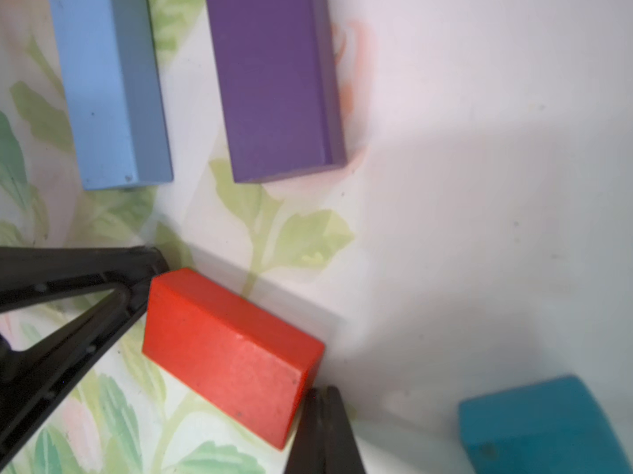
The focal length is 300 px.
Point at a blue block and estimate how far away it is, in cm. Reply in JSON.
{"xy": [101, 14], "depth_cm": 9.3}
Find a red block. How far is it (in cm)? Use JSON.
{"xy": [248, 361], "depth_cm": 8.9}
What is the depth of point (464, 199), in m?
0.075
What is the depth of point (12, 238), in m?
0.155
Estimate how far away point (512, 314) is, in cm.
7.5
